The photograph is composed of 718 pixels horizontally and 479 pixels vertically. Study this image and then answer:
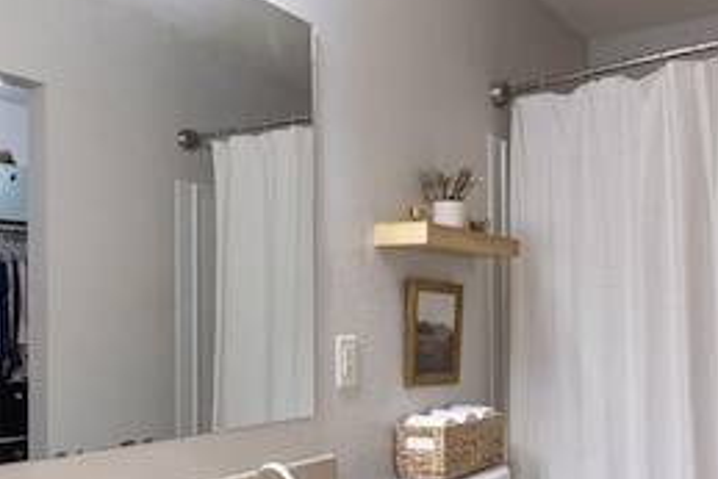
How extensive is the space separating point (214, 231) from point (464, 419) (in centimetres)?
86

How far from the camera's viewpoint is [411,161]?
7.26ft

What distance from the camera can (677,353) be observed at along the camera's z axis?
2.24m

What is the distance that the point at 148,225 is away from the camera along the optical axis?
1.48 meters

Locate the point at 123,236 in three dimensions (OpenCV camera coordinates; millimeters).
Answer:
(-414, 4, 1440)

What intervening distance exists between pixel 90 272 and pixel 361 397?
81 cm

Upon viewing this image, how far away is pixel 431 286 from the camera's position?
2195 mm

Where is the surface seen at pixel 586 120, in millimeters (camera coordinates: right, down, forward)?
(698, -348, 2535)

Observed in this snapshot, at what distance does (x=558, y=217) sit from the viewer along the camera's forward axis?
2550mm

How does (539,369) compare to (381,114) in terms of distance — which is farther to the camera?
(539,369)

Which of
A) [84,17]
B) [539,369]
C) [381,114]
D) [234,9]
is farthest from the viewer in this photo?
[539,369]

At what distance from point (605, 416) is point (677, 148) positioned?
80 centimetres

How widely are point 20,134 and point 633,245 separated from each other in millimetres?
1735

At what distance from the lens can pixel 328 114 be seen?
1.92m

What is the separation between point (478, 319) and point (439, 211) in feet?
1.81

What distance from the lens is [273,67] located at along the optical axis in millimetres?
1778

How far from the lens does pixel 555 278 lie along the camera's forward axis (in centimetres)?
252

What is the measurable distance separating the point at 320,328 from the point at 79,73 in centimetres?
74

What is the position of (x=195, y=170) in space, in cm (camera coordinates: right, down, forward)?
(-31, -12, 159)

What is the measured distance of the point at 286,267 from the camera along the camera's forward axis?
1757 millimetres

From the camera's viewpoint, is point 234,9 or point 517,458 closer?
point 234,9

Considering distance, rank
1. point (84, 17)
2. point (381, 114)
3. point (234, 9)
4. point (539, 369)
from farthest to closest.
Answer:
point (539, 369)
point (381, 114)
point (234, 9)
point (84, 17)

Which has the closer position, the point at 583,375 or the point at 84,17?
the point at 84,17
